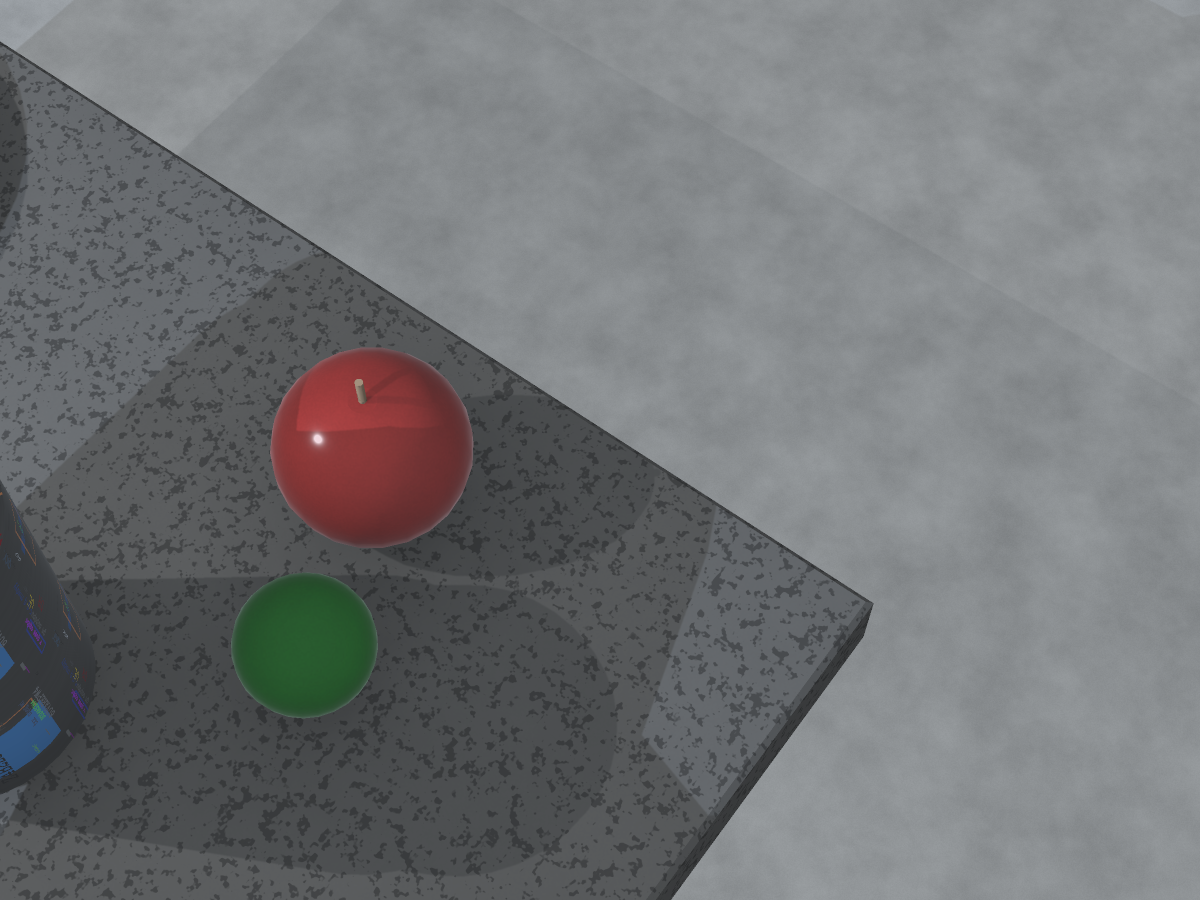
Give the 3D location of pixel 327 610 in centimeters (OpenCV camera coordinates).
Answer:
(-7.8, 4.6, 54.4)

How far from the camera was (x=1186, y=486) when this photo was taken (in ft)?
4.69

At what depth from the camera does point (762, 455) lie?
1.44 meters

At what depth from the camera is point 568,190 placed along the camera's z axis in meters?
1.56

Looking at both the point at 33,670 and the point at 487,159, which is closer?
the point at 33,670

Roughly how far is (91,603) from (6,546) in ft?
0.35

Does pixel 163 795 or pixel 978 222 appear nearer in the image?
pixel 163 795

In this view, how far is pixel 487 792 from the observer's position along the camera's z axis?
1.838 ft

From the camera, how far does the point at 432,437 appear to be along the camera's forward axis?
56.2 centimetres

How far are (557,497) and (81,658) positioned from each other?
6.10 inches

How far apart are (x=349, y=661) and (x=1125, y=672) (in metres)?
0.93

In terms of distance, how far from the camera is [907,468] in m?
1.44

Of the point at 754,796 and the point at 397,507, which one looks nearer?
the point at 397,507

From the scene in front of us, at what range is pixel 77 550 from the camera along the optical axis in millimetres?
599

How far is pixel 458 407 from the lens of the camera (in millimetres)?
576

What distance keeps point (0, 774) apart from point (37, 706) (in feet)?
0.09

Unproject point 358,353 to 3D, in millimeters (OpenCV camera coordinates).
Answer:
(-73, -29, 574)
